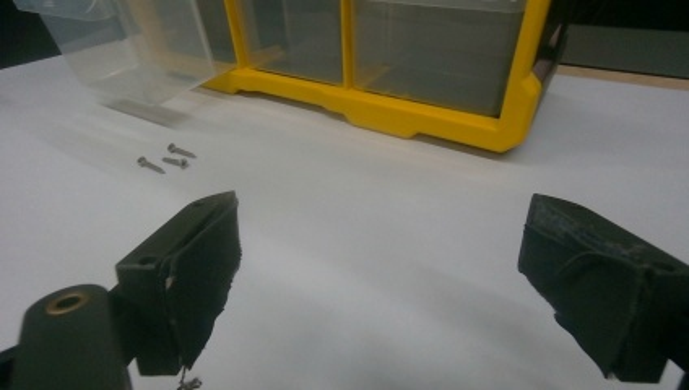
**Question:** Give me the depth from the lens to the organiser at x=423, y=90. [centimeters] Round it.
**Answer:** 25 cm.

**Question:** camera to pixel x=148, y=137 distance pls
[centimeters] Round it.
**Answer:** 29 cm.

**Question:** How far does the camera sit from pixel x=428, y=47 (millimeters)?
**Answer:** 234 mm.

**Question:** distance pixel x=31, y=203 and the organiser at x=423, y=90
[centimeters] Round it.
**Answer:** 27 cm.

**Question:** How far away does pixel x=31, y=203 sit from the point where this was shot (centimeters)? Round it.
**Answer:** 23 cm.

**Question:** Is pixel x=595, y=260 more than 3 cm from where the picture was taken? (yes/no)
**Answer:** Yes.

